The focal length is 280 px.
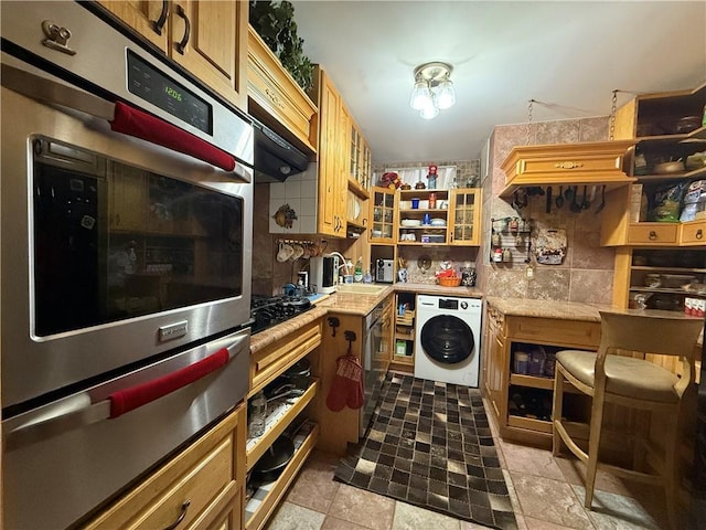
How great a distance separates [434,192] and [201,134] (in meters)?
2.99

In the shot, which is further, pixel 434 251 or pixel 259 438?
pixel 434 251

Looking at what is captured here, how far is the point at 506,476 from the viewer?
1.62 meters

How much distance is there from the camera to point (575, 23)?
1387 millimetres

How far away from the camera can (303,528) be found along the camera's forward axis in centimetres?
127

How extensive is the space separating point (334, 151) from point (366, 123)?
2.50 feet

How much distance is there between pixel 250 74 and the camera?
1158 mm

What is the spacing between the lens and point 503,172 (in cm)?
249

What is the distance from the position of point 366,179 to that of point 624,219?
2.18m

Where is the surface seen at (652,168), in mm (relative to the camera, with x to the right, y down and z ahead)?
(2151, -693, 2031)

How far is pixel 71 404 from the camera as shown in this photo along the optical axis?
46 cm

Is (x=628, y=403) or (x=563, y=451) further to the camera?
(x=563, y=451)

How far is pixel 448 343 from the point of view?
2.77m

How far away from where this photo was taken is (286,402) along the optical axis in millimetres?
1450

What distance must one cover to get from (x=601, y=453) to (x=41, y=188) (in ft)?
9.30

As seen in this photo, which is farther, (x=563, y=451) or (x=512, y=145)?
(x=512, y=145)

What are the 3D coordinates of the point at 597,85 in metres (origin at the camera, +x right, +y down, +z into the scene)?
(1.63, -1.20, 1.89)

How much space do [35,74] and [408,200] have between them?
3322 mm

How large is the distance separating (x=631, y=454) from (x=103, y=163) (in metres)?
2.90

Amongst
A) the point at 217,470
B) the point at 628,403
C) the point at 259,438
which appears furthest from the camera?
the point at 628,403

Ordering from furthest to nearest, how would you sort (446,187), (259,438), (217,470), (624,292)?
(446,187) → (624,292) → (259,438) → (217,470)

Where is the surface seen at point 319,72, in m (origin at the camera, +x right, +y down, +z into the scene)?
(-0.21, -1.18, 1.74)

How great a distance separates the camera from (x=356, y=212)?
120 inches
